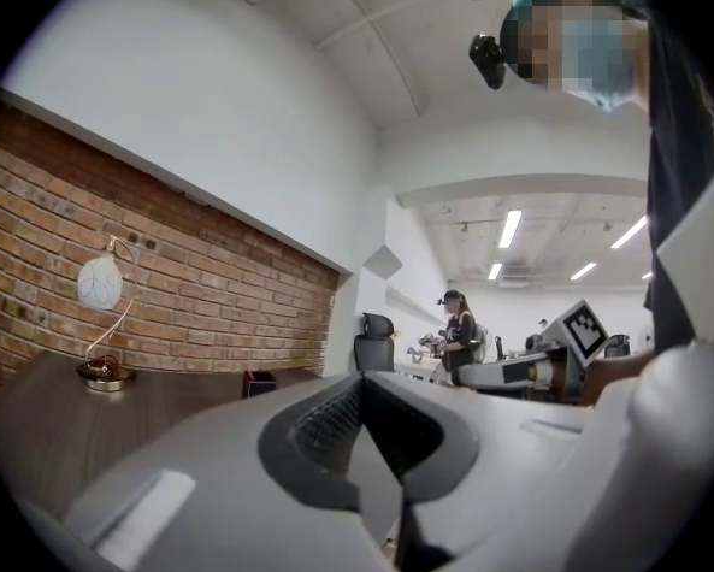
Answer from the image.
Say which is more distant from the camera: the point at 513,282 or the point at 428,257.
point at 513,282
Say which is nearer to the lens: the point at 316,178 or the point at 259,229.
point at 259,229
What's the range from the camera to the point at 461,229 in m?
3.04
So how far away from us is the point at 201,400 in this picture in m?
0.39
